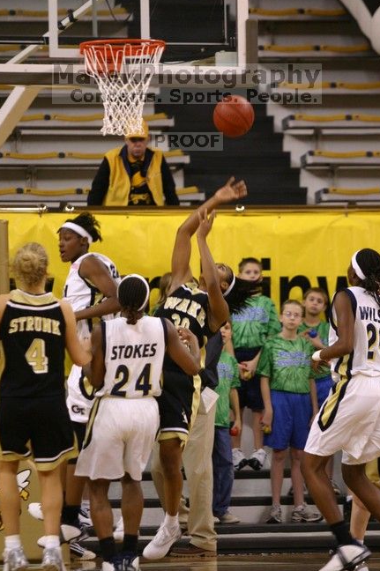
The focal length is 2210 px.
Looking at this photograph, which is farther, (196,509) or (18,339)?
(196,509)

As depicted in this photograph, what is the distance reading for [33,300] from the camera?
11.8m

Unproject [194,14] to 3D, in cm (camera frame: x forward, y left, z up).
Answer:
(1597, -3, 196)

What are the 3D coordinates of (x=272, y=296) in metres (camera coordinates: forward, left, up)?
(18.96, -0.71, -0.09)

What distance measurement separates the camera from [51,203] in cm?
2358

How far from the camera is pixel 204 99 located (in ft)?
85.6

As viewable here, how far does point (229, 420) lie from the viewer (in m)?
17.1

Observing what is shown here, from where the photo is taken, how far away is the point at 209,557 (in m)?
15.4

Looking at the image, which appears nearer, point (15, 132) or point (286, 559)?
point (286, 559)

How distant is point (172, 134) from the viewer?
2550 centimetres

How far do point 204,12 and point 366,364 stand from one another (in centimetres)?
398

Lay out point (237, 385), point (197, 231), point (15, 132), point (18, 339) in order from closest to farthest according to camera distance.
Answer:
point (18, 339) → point (197, 231) → point (237, 385) → point (15, 132)

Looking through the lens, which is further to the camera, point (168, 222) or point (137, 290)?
point (168, 222)

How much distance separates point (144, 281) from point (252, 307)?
557cm

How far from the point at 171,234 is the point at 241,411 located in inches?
64.5

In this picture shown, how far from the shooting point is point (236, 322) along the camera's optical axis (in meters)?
18.1

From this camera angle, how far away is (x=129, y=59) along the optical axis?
15242mm

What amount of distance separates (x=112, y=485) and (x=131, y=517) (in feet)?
18.4

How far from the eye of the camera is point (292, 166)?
26.0 m

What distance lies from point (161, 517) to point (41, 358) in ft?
18.8

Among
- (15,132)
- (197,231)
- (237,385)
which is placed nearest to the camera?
(197,231)

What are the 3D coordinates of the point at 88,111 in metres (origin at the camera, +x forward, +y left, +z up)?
(25.82, 1.18, 2.03)

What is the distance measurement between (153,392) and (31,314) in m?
1.07
